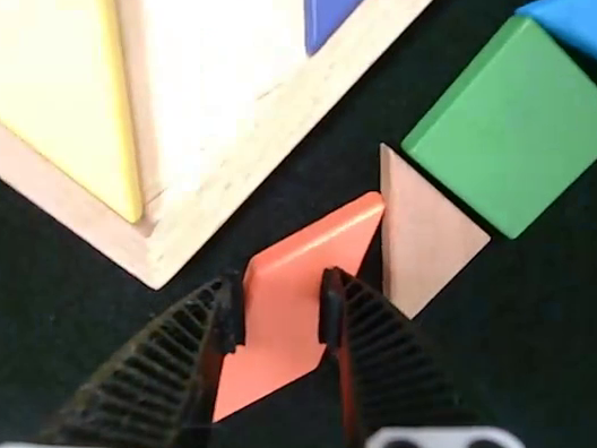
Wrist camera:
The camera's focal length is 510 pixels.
Q1. What depth would a depth sensor at the camera report for the tan triangle @ (422,246)? No need to be exact. Write numbers in words.
A1. One hundred twenty-five millimetres.

Q2. Tell me how far into the scene the wooden tray @ (267,147) sits, measured from the camera. No need to be exact. Write numbers in words.
A2. One hundred twelve millimetres.

Q3. I'd like to know how much farther the spot at (510,406) is than the green square @ (515,125) from where the camera is. No need to be exact. Write numbers in words.
A3. Thirty-seven millimetres.

Q4. More than 50 millimetres between the camera and the spot at (44,104)?
A4. Yep.

